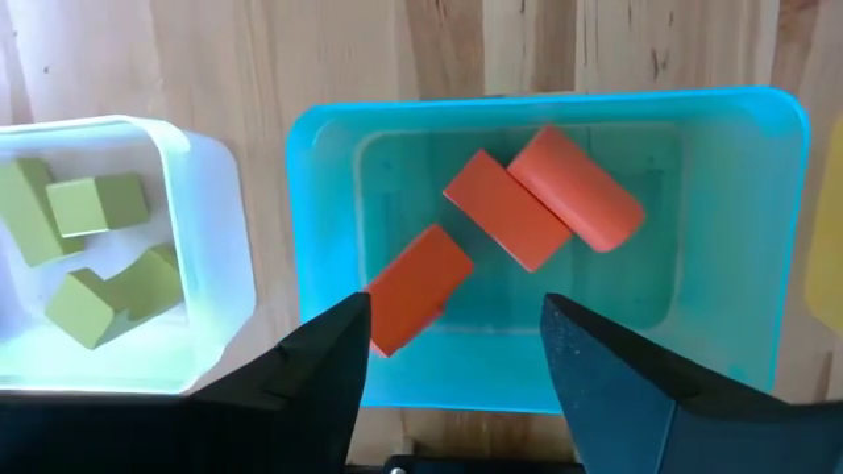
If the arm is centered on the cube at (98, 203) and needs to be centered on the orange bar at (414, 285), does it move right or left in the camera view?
Right.
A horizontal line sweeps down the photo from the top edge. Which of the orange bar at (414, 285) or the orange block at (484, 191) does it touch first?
The orange block.
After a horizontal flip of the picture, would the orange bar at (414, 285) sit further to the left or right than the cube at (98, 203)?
Left.
